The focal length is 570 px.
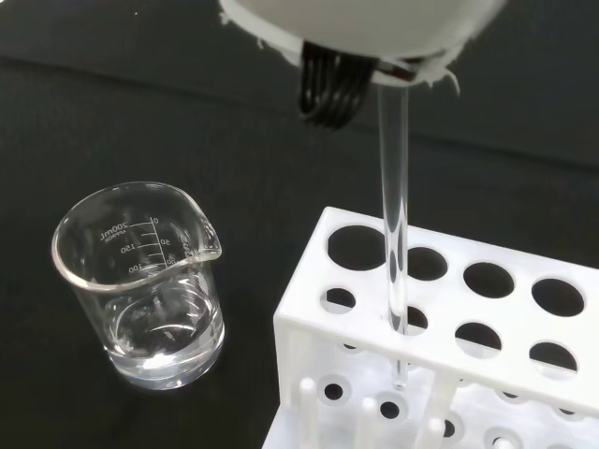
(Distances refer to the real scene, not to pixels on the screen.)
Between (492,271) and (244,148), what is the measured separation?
245 mm

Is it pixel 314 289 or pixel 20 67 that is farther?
pixel 20 67

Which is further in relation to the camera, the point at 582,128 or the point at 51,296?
the point at 582,128

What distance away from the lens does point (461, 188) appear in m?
0.42

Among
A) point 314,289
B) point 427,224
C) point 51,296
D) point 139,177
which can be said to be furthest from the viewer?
point 139,177

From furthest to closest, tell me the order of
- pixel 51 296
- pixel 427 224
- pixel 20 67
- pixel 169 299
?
1. pixel 20 67
2. pixel 427 224
3. pixel 51 296
4. pixel 169 299

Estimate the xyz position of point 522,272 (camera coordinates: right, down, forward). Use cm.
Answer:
(9.8, 2.1, 25.5)

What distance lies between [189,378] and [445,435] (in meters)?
0.14

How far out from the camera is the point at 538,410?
0.30 meters

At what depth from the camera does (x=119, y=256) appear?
0.31 m

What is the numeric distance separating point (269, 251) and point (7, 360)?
16.6cm

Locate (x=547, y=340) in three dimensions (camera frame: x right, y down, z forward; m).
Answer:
(0.098, 0.046, 0.232)

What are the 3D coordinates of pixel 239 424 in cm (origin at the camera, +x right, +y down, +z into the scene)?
(-3.3, 10.4, 30.0)

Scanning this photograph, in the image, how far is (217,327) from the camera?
1.035ft

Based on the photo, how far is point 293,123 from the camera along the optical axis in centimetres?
47.8

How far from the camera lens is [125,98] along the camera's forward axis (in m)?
0.51

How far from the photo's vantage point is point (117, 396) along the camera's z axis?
0.31 metres

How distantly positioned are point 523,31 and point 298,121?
265 millimetres

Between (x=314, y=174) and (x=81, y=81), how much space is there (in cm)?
24.7

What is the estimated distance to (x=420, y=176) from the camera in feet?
1.41

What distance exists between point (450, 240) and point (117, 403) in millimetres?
194

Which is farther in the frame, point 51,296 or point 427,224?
point 427,224

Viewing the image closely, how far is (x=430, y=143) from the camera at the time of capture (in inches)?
17.97
